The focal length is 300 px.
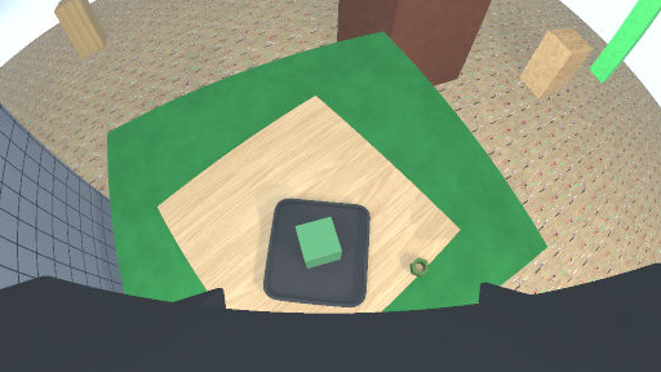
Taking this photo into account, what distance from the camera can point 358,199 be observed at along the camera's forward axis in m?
0.498

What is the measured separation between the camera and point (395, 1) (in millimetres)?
1166

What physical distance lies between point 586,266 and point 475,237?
160.2 centimetres

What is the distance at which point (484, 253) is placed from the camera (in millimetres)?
457

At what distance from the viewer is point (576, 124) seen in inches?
71.06

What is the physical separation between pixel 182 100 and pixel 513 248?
0.728m

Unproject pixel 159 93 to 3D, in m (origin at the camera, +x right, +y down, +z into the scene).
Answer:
(-1.223, -0.652, 1.861)

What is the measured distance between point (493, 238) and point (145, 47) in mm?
2846

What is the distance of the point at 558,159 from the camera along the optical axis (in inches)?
65.06

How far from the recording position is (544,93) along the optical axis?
1842 millimetres

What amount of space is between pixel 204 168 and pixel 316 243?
266mm

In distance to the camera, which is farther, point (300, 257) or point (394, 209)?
point (394, 209)

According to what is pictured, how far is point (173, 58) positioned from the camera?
2026 millimetres

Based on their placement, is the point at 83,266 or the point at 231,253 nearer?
the point at 231,253

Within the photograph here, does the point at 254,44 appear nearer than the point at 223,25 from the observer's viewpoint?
Yes

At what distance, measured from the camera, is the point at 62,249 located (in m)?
0.459

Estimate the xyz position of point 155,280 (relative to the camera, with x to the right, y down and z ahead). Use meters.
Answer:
(-0.293, 0.156, 0.433)
